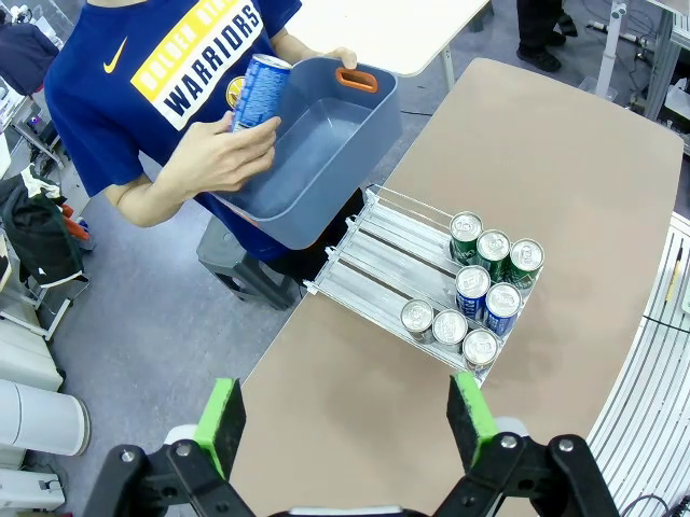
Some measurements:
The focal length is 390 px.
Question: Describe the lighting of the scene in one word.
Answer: Bright

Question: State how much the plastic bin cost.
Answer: Can't tell from the photo

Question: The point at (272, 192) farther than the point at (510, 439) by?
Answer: roughly 20.1 in

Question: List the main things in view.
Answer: Person, cans, plastic bin, metal rack, tables, gripper

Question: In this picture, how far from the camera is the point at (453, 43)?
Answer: roughly 87.9 in

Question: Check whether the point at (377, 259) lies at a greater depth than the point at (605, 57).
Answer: no

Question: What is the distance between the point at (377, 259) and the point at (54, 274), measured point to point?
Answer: roughly 84.8 in

